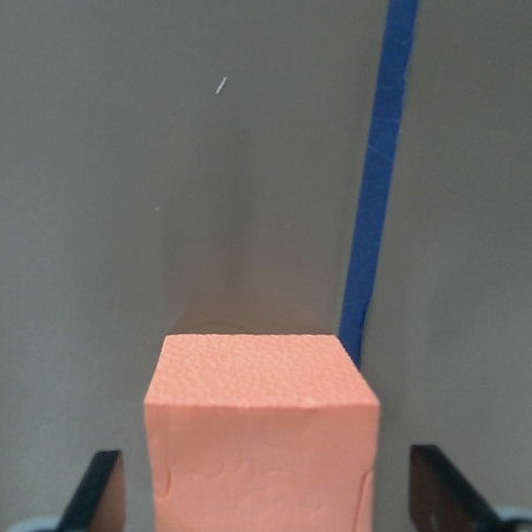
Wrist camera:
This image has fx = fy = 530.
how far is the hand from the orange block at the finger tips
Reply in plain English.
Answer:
35 mm.
